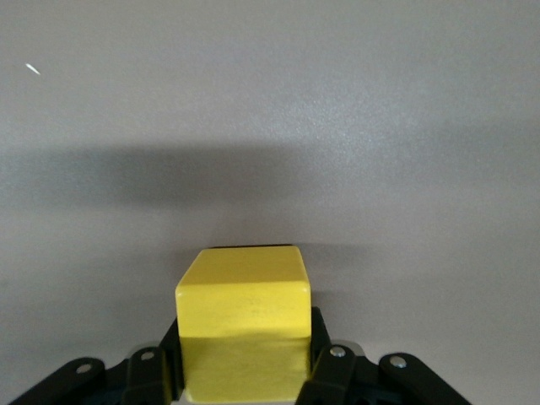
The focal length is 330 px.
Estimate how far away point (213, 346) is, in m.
0.119
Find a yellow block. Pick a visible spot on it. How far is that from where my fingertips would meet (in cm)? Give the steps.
Where the fingertips would meet: at (250, 322), depth ≈ 16.4 cm
Yellow block: at (245, 297), depth ≈ 11.8 cm
Forward = object depth − fingertip depth = 11.8 − 16.4 = -4.6 cm
Right of the fingertips ≈ 0.1 cm
Down from the fingertips ≈ -2.6 cm
Distance = √(forward² + right² + down²) = √((-4.6)² + 0.1² + (-2.6)²) = 5.3 cm
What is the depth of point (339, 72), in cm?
15.2
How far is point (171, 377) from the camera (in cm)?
11.8
